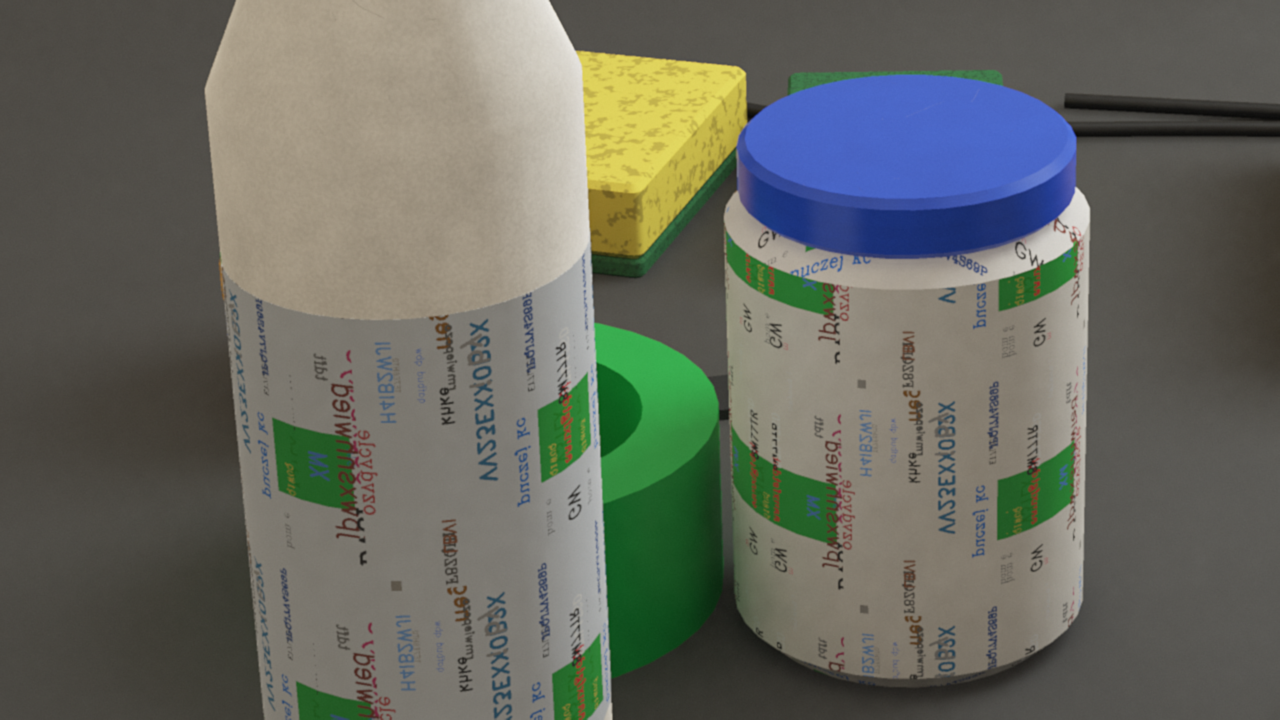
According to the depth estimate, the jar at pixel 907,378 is 0.833 m from the camera.
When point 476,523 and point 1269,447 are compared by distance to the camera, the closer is point 476,523.
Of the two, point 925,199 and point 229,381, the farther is point 229,381.
